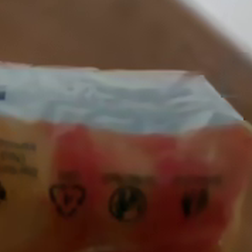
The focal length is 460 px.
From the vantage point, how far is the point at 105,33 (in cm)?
64.9

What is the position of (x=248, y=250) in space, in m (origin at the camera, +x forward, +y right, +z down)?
(0.894, 0.211, 0.218)

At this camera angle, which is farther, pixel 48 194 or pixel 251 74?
pixel 251 74

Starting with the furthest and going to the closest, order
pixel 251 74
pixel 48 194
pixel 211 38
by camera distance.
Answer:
pixel 251 74
pixel 211 38
pixel 48 194

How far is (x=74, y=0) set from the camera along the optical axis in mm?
607

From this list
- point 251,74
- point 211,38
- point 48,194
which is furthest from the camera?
point 251,74

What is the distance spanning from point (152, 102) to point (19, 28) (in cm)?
50.3

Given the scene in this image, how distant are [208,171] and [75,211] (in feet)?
0.061

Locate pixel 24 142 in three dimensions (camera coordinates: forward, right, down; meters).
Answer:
(0.061, -0.014, 0.002)

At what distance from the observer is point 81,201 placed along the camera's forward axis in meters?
0.063

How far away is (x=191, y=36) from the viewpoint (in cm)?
79.2

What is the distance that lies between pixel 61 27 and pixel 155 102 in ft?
1.777

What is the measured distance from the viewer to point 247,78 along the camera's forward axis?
2.988ft

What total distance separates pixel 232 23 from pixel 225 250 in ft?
2.595

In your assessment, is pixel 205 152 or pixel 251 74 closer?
pixel 205 152

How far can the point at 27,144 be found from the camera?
0.200 ft

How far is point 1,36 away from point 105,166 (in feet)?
1.639

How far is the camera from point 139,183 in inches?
2.50

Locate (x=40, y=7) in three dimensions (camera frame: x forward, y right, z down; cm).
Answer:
(56.8, -10.9, -15.0)

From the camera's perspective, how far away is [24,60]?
0.549 metres

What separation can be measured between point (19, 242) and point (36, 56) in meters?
0.518

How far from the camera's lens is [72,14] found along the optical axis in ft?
1.991
